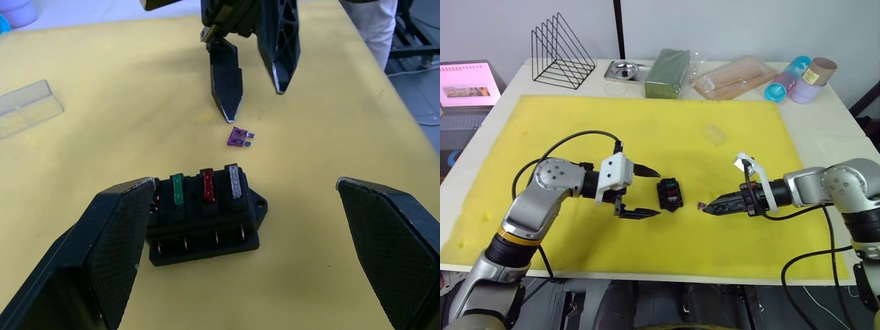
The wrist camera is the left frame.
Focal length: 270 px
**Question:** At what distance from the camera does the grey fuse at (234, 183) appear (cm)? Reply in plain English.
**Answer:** In camera coordinates, the grey fuse at (234, 183) has a depth of 14.5 centimetres.

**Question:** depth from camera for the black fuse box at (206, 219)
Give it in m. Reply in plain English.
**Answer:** From the viewpoint of this photo, the black fuse box at (206, 219) is 0.141 metres away.

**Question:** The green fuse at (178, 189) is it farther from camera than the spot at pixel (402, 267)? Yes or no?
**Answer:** Yes.

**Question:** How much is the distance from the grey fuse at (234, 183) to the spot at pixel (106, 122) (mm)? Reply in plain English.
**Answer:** Straight-line distance, the grey fuse at (234, 183) to the spot at pixel (106, 122): 159 millimetres.

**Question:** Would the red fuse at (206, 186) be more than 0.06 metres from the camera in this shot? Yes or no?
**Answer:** Yes.

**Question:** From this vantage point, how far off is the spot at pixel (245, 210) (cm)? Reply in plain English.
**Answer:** Along the camera's viewing axis, the spot at pixel (245, 210) is 14.1 centimetres out.

